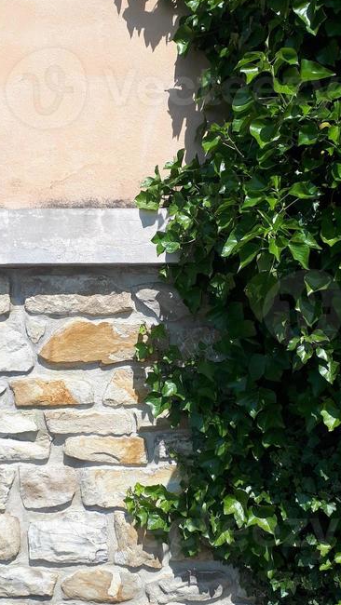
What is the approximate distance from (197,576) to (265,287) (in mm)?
1260

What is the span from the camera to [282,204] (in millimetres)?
2377

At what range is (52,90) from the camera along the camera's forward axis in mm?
2709

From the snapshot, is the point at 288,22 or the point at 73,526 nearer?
the point at 288,22

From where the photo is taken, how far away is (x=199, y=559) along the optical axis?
284 centimetres

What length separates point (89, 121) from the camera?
2.73 metres

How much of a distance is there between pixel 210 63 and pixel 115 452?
156 cm

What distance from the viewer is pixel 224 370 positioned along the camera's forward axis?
267 centimetres

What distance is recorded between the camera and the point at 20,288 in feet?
8.97

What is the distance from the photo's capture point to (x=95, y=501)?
2793mm

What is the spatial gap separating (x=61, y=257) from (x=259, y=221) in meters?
0.77

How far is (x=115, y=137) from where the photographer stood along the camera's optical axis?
2740mm

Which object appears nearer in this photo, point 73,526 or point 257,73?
point 257,73

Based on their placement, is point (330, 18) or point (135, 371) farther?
point (135, 371)

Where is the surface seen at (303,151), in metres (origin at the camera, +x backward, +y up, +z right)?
(-2.42, 0.52, 0.46)

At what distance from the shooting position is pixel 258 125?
7.79 feet

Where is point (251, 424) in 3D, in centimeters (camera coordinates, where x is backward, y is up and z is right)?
(-265, -47, 31)

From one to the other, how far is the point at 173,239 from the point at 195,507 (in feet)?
3.49

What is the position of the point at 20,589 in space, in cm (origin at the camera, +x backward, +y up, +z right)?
(-282, -117, -61)

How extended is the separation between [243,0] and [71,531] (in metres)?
2.11

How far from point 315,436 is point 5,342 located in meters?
1.25
